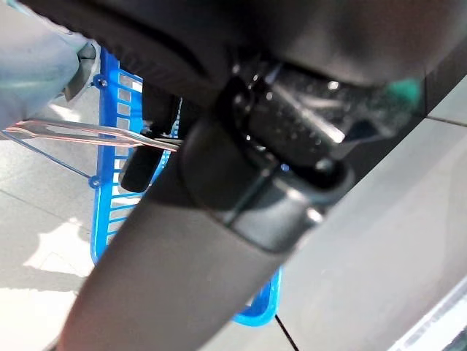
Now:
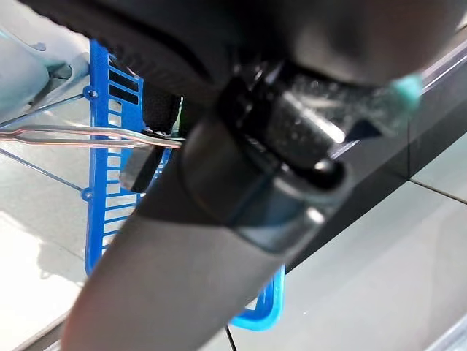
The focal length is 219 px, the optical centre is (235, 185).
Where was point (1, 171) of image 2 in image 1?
[14, 162]
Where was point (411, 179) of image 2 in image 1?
[428, 116]
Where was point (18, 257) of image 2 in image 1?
[48, 246]
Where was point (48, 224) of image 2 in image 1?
[71, 210]
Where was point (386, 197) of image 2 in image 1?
[403, 138]
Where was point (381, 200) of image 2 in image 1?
[399, 142]
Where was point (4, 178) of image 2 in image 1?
[18, 169]
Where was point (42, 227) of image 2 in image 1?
[66, 213]
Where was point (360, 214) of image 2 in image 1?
[378, 160]
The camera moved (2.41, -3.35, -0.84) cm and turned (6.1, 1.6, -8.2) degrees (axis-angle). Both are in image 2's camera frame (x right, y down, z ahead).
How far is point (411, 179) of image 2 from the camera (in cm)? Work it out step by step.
In image 1: (428, 116)
Lens distortion: small
With the camera's turn undone = (428, 116) rotated by (-6.1, -1.6, 8.2) degrees = (419, 168)
Disparity in y = 168 - 179 = -11 px
Pixels from centre = 168 - 185 = -17 px
Depth = (focal length * move down - pixels from centre * move ahead) / disparity = (219 * (-3.35) - (-17) * (-0.84)) / (-11) = (-733.65 - 14.28) / (-11) = -747.93 / (-11) = 68.0 cm
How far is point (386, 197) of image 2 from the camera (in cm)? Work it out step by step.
In image 1: (403, 138)
Lens distortion: small
With the camera's turn undone = (403, 138) rotated by (-6.1, -1.6, 8.2) degrees = (395, 186)
Disparity in y = 186 - 197 = -11 px
Pixels from centre = 186 - 185 = 1 px
Depth = (focal length * move down - pixels from centre * move ahead) / disparity = (219 * (-3.35) - 1 * (-0.84)) / (-11) = (-733.65 - (-0.84)) / (-11) = -732.81 / (-11) = 66.6 cm
